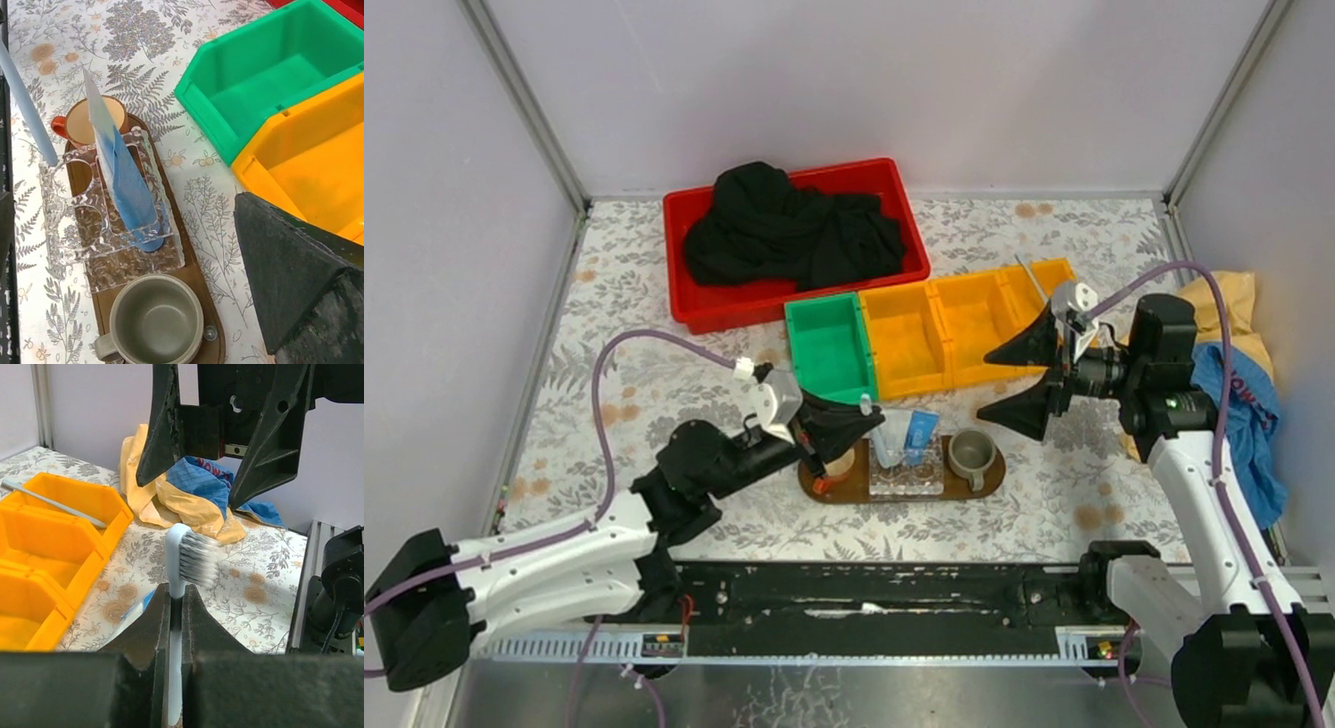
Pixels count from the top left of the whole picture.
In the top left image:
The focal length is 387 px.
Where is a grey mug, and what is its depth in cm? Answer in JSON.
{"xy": [155, 319], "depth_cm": 31.3}
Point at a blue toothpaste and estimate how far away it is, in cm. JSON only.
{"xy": [129, 189], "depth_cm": 24.7}
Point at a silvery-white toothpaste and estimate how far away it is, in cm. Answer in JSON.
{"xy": [97, 115], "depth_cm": 24.9}
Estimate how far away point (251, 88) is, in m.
0.467
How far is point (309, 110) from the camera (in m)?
0.348
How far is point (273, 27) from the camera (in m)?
0.428
